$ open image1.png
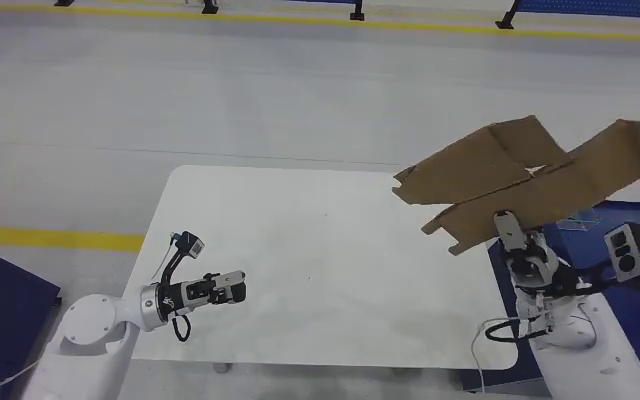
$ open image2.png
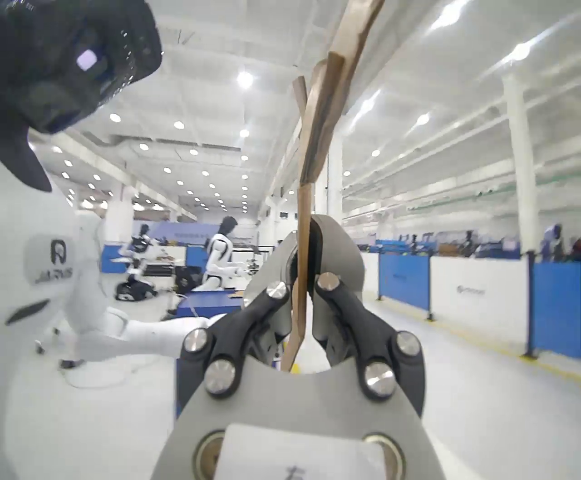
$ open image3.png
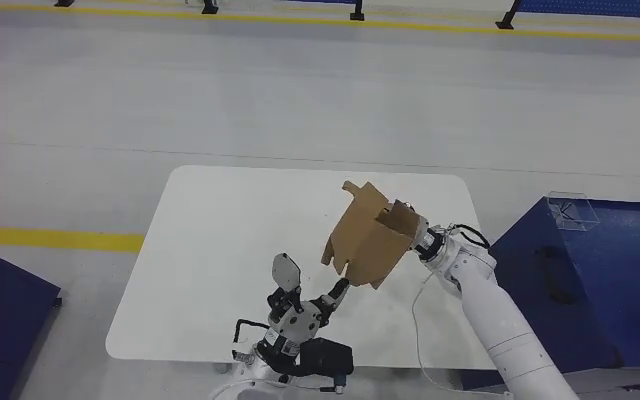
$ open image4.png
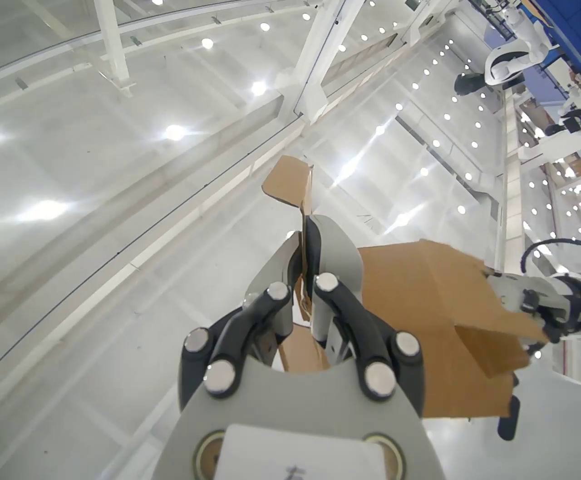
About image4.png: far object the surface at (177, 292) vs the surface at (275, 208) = surface at (275, 208)
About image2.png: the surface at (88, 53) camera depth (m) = 0.2
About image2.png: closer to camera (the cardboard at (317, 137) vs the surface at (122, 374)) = cardboard at (317, 137)
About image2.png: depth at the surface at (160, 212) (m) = 7.0
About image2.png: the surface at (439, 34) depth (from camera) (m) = 3.1
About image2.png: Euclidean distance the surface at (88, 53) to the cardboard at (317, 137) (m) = 0.3
